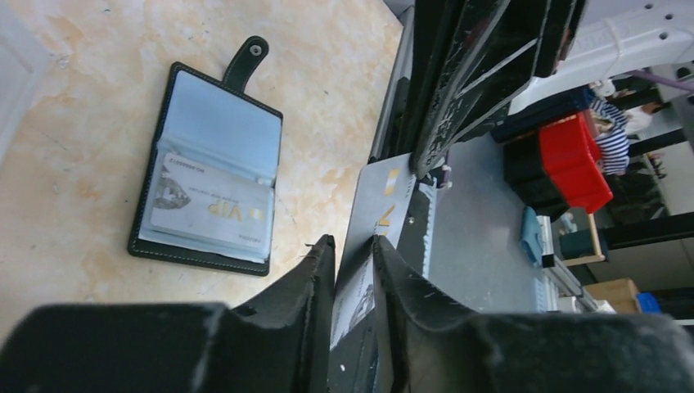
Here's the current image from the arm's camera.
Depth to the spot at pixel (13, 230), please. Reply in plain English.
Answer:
It's about 189 millimetres away.
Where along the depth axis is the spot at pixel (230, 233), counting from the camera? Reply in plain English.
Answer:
The spot at pixel (230, 233) sits about 264 millimetres away.
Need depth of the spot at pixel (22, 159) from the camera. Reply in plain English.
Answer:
Somewhere near 200 millimetres.
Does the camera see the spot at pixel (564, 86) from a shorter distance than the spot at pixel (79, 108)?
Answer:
no
